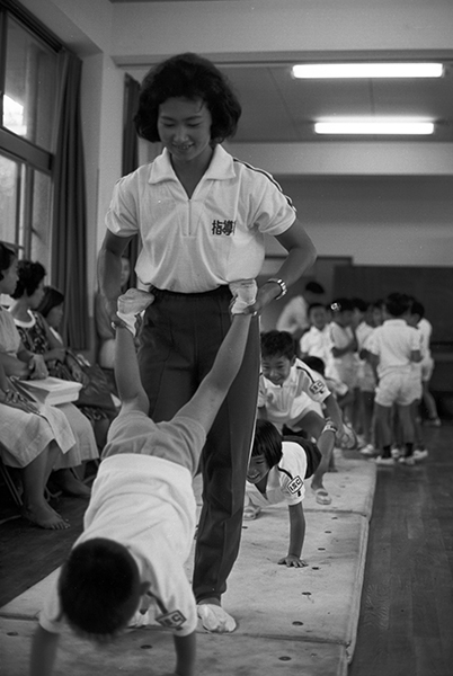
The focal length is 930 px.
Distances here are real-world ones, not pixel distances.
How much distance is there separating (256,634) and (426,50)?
13.6ft

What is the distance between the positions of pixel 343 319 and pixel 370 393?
618mm

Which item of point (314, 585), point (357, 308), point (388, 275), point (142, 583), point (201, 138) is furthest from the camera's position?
point (388, 275)

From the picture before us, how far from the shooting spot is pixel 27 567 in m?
3.03

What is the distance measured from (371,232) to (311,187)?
88 centimetres

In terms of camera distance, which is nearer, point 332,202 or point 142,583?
point 142,583

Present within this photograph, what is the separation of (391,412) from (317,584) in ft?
11.9

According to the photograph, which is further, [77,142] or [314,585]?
[77,142]

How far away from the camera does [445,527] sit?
3959 mm

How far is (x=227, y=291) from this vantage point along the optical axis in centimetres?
208

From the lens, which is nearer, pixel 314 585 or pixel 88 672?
pixel 88 672

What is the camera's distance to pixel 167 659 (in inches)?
80.9

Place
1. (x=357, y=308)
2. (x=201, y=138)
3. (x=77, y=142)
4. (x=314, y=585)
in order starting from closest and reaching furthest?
(x=201, y=138) → (x=314, y=585) → (x=77, y=142) → (x=357, y=308)

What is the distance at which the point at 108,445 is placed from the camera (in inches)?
70.2

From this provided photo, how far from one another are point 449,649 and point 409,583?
26.6 inches

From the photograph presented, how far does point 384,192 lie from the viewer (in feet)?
35.0

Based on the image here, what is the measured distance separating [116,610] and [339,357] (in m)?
5.39

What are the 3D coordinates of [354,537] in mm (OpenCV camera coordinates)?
(464, 725, 3357)

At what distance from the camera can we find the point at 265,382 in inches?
163

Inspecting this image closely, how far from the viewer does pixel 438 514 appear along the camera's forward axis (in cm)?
429

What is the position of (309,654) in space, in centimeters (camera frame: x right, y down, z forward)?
(19, 71, 209)

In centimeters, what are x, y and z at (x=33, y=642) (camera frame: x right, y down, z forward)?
(-34, 54, 164)

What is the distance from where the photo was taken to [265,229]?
2.10m
